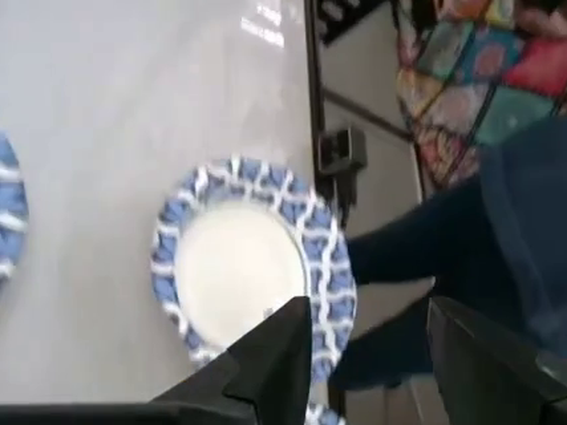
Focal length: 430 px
- Should the TCP slide left or right to align with the patterned bowl located at (x=248, y=276)?
- left
- How far does the patterned bowl located at (x=248, y=276) lie from the point of view of this shot? Give it in inches. Spell it out.
- fourteen inches
